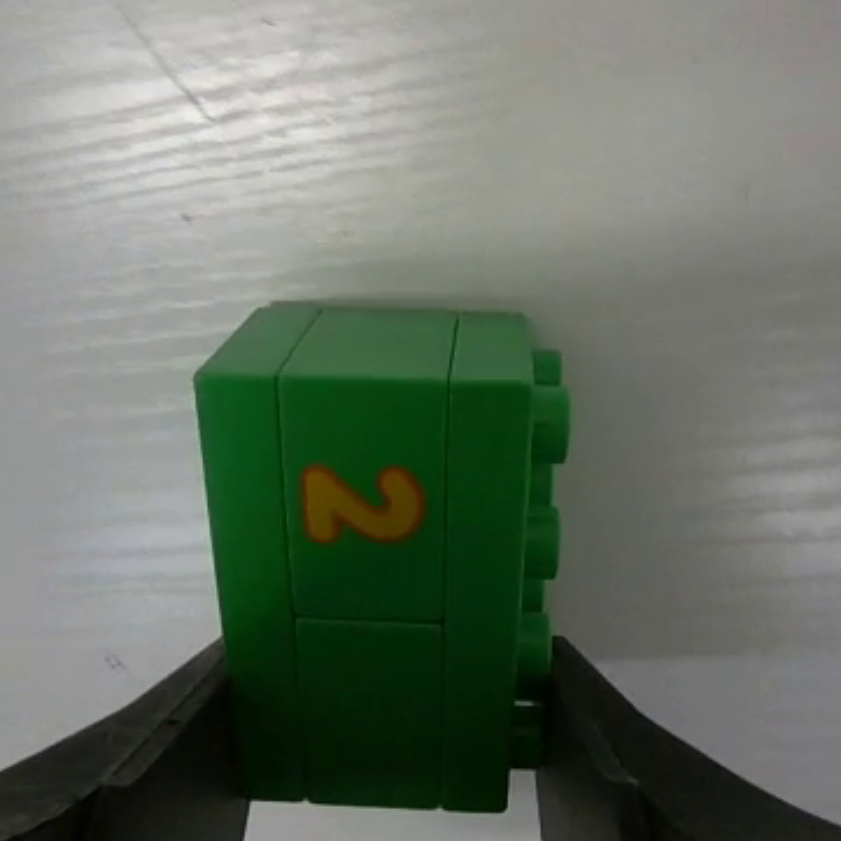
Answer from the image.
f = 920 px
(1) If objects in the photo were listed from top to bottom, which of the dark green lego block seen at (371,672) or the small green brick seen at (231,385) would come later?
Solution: the dark green lego block
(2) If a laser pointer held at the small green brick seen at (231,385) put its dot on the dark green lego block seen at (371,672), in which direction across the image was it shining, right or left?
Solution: right
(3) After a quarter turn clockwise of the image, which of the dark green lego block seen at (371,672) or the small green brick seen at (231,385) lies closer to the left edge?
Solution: the dark green lego block
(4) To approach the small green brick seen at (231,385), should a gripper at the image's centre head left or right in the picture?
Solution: left
